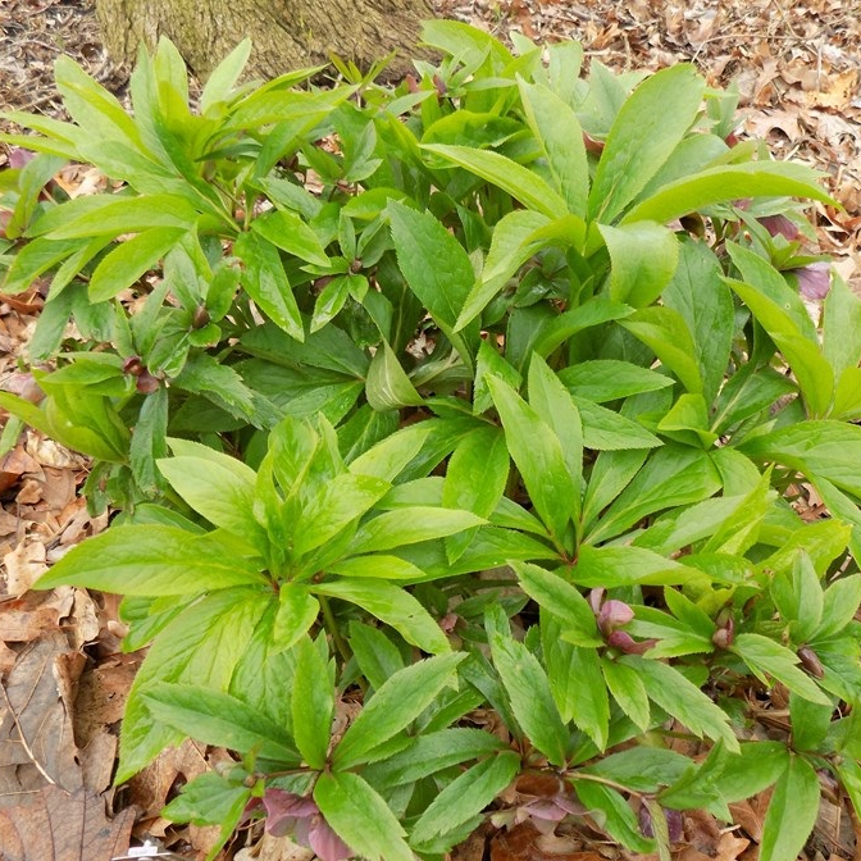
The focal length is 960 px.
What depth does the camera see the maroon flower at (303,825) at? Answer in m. around 0.501 meters
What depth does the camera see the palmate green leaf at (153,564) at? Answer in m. around 0.495 meters
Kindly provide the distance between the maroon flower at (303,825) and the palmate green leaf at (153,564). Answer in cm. around 15.6 centimeters
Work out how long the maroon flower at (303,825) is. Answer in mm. around 54 millimeters
